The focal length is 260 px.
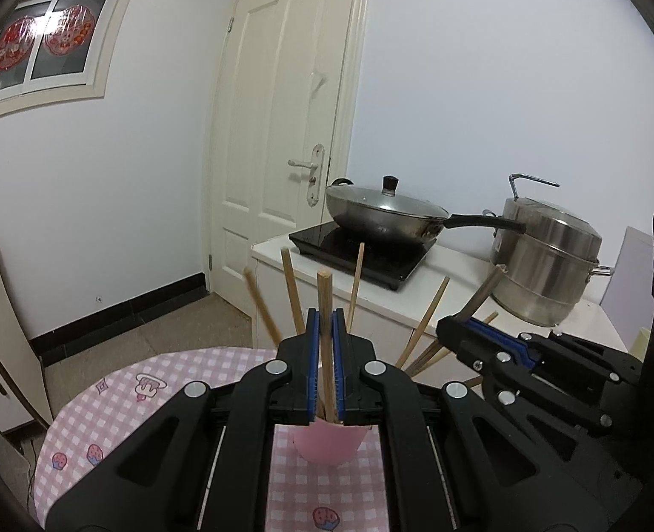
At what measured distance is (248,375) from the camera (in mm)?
76

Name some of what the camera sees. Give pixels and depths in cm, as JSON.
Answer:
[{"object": "pink checked tablecloth", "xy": [124, 397], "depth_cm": 24.9}, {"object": "lidded wok", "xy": [386, 212], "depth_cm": 51.3}, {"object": "steel steamer pot", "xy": [545, 265], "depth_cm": 38.9}, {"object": "white counter", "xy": [443, 269], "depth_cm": 64.2}, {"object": "light wooden chopstick", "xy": [325, 303], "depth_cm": 12.4}, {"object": "pink cup", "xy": [330, 442], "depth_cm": 20.9}]

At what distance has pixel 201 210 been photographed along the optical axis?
1530mm

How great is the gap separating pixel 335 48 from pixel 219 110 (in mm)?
791

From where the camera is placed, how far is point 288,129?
1.025 m

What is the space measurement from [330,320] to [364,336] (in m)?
0.392

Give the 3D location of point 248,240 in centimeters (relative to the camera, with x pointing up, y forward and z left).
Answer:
(13.3, 137.3, 42.4)

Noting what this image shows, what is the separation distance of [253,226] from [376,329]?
1.017 meters

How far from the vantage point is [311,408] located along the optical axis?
0.069 m

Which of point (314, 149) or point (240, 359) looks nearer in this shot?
point (240, 359)

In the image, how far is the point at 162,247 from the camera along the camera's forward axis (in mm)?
1395

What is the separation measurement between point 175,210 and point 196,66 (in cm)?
89.5

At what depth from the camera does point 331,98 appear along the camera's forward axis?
0.870 metres

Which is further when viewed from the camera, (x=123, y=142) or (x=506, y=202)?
(x=123, y=142)

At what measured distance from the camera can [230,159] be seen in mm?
1278

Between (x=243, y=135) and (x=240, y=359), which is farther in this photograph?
(x=243, y=135)

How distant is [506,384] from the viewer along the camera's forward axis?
3.23 inches

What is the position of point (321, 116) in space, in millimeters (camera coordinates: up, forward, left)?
(589, 920, 21)
